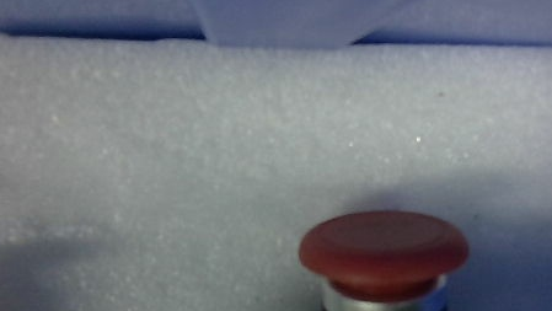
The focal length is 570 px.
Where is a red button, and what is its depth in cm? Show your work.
Location: (376, 255)
Edges: (300, 256), (466, 256)
Apparent size = 466 - 300 = 166 px
True size ≈ 4.0 cm
Depth = focal length * true size / apparent size = 570 * 4.0 / 166 = 13.7 cm
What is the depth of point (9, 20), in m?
0.121
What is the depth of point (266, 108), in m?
0.145
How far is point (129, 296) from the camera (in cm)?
15.1
